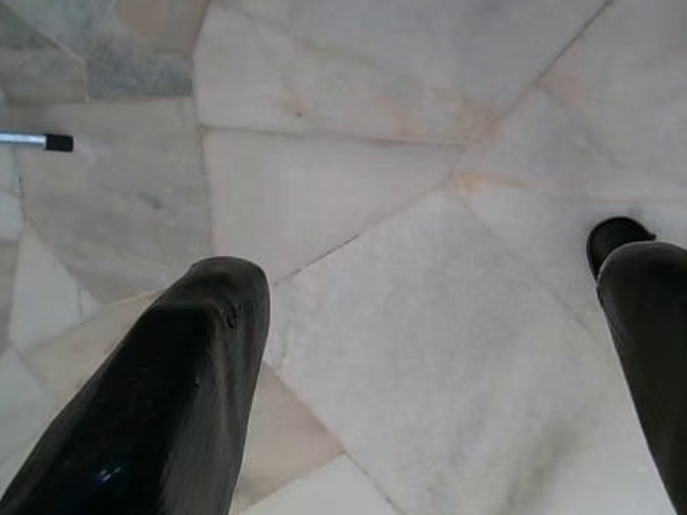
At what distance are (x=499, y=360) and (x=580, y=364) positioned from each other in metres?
0.085

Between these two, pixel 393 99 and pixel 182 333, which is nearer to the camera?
pixel 182 333

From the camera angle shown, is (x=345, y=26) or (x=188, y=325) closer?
(x=188, y=325)

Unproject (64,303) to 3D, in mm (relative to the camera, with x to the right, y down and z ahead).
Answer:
(-391, 65, 871)

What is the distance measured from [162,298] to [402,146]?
59.8cm

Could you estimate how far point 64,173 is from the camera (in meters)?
0.843

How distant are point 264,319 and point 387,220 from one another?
0.576m

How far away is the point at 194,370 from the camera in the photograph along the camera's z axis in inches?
2.68

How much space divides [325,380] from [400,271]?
16.5 centimetres

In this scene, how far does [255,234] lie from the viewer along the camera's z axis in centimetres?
73.5

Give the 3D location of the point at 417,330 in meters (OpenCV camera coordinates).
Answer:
(0.085, 0.084, 0.673)

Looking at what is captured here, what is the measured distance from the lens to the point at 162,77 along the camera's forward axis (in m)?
0.761

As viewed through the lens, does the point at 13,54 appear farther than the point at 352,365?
Yes

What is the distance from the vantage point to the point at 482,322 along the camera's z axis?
2.118 ft

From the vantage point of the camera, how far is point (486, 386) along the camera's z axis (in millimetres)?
650

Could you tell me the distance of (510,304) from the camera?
63.3 cm

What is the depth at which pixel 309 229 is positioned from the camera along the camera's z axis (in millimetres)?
708

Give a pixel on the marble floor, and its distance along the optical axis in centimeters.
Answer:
(392,96), 65.7 centimeters
